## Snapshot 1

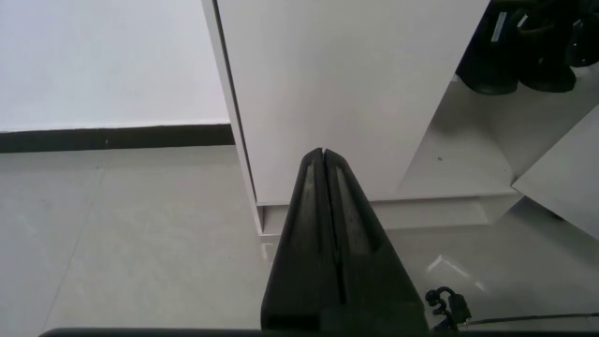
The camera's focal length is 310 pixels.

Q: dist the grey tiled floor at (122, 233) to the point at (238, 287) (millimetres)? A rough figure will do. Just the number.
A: 230
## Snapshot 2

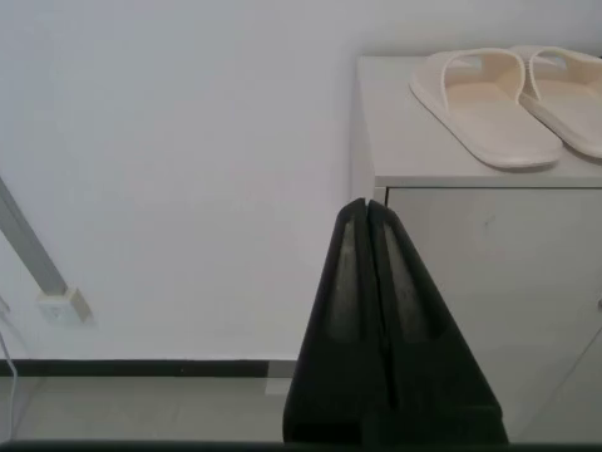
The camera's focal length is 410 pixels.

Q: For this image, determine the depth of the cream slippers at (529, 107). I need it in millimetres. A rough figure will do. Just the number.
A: 299
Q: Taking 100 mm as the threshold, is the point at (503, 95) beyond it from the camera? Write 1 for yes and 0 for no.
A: 1
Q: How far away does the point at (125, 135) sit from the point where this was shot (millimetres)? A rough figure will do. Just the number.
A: 511
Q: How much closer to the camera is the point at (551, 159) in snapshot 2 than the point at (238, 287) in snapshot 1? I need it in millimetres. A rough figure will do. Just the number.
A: 241
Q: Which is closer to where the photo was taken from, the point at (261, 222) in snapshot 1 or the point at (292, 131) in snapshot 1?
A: point at (292, 131) in snapshot 1
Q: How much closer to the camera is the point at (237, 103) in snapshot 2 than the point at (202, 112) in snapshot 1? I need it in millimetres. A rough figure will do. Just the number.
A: 96
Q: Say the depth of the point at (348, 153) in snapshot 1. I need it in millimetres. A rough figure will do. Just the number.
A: 363
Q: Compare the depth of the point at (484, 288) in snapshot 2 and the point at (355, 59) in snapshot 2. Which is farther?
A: point at (355, 59) in snapshot 2
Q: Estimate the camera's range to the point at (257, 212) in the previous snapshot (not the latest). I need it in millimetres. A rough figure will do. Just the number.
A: 460
